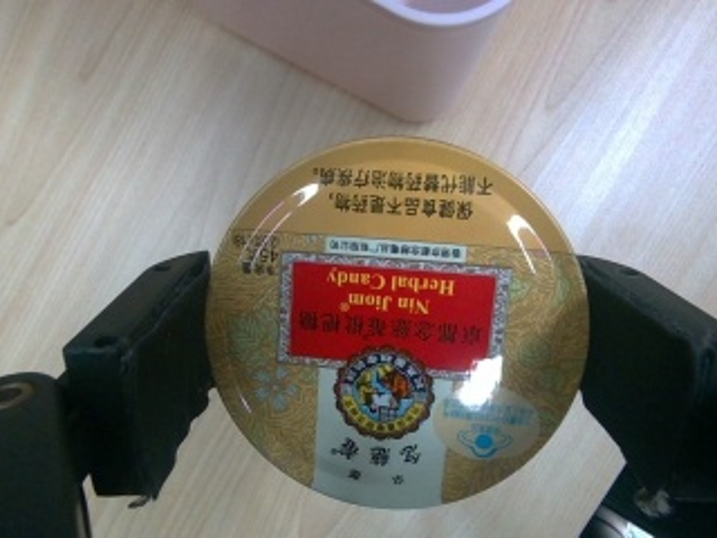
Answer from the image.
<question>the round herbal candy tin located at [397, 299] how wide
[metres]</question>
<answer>0.067</answer>
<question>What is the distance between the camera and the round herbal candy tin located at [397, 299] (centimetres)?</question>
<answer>8.5</answer>
